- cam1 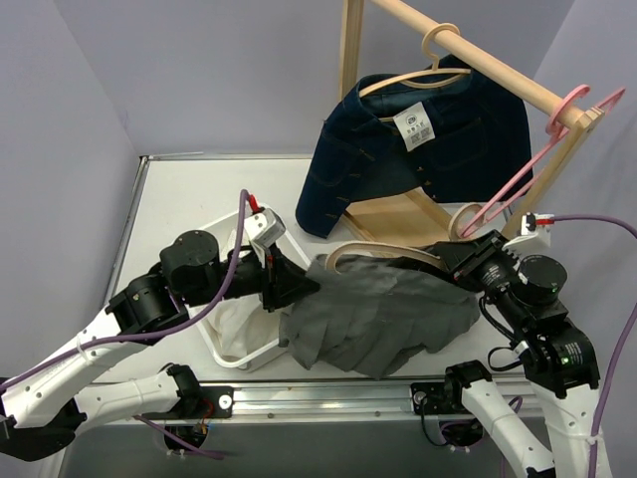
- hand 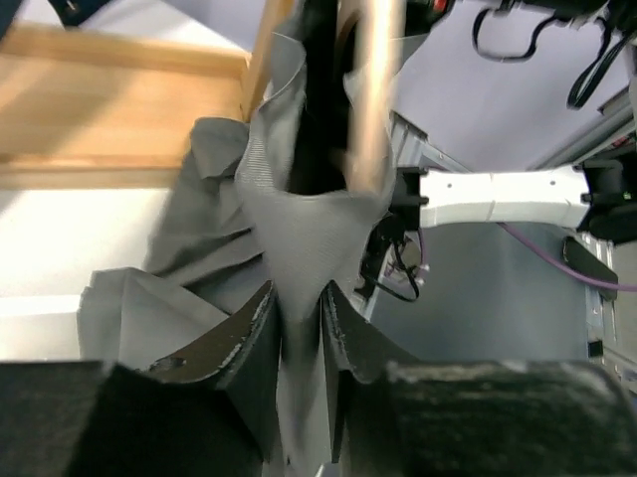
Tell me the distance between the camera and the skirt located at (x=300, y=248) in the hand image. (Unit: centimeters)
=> 12.2 centimetres.
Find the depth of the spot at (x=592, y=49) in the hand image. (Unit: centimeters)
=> Maybe 58.2 centimetres.
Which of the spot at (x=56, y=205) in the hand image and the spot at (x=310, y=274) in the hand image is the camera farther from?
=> My answer is the spot at (x=56, y=205) in the hand image.
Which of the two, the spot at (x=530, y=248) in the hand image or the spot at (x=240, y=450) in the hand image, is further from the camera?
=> The spot at (x=530, y=248) in the hand image is more distant.
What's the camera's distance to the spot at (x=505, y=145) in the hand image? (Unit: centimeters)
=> Estimated at 75.0 centimetres.
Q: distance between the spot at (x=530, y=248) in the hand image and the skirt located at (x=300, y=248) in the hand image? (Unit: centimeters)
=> Close to 77.9 centimetres.
